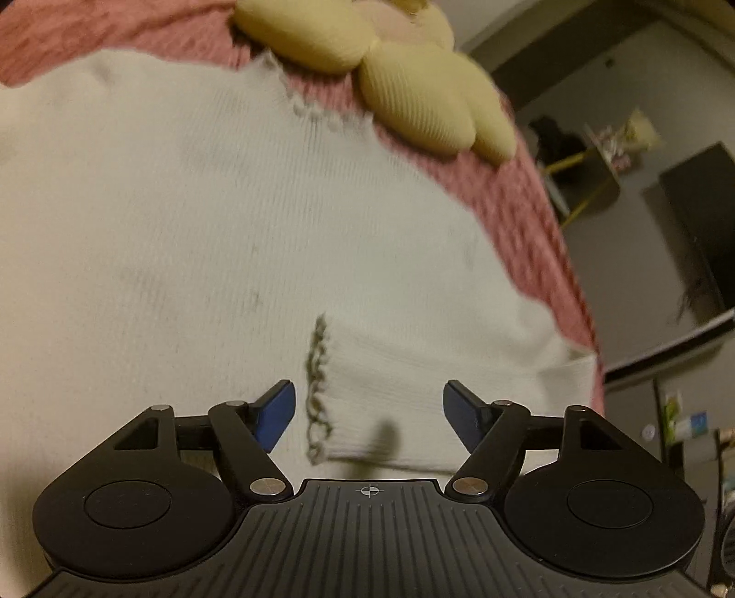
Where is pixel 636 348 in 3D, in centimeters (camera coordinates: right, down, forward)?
(134.1, 22.1, 133.0)

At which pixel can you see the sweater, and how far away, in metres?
[184, 230], 0.142 metres

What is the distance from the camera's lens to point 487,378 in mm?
236

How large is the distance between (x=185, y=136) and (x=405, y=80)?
0.228 meters

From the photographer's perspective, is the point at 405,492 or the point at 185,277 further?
the point at 185,277

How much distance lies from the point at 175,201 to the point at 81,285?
0.206 ft

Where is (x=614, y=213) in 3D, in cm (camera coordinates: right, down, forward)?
(147.1, -54.0, 161.6)

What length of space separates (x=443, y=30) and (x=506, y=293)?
0.538 meters

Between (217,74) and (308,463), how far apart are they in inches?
9.77

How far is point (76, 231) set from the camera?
106 millimetres

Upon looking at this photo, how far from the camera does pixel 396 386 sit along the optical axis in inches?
7.32

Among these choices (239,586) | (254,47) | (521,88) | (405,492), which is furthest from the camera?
(521,88)

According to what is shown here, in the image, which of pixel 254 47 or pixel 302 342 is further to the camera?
pixel 254 47

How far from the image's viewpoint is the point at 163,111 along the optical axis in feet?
0.497

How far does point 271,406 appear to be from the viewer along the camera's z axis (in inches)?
4.33

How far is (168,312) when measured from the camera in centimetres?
12.5

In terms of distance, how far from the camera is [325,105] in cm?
26.2

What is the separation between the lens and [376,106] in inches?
11.54
